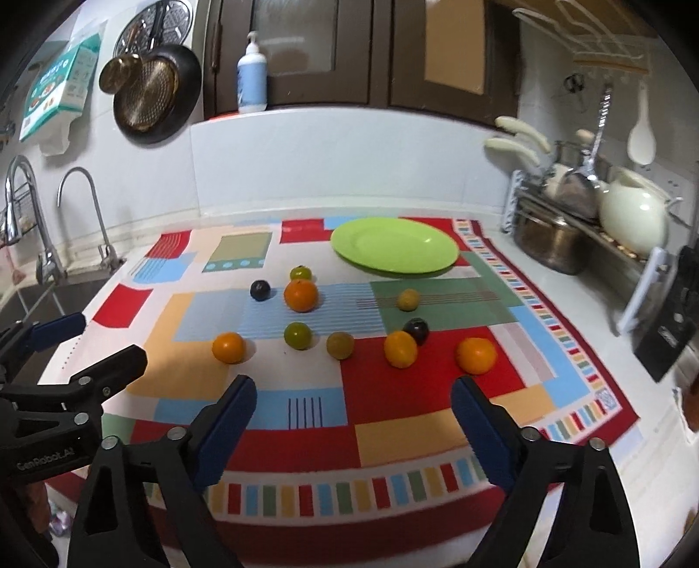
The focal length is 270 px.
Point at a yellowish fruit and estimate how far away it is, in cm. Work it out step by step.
Location: (340, 345)
Opposite edges: (340, 331), (340, 360)
Span in pixels = 360 − 331 = 29 px
Real span ≈ 2.8 cm
Depth = focal length × real span / span in pixels = 270 × 2.8 / 29 = 26.1 cm
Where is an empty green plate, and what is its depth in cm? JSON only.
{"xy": [394, 246], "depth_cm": 46.5}
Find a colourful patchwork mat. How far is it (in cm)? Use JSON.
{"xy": [393, 406], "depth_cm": 21.9}
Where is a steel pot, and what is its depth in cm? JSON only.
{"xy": [551, 245], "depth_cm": 43.1}
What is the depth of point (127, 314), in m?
0.29
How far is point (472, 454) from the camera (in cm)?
17.8
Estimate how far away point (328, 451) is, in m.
0.18
